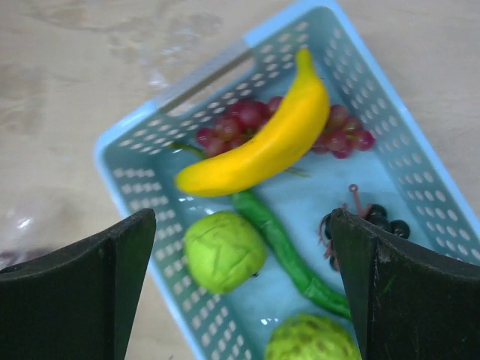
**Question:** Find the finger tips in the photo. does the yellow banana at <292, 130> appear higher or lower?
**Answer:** higher

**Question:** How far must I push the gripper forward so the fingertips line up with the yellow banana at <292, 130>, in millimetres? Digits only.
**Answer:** 78

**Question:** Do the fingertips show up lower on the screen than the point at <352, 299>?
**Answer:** no

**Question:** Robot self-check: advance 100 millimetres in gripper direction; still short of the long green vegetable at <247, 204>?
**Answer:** no

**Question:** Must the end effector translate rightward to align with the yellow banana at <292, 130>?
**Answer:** yes

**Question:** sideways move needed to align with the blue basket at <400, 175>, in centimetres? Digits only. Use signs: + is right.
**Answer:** 12.9

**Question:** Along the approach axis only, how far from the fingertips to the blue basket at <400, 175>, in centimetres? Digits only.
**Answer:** 7.4

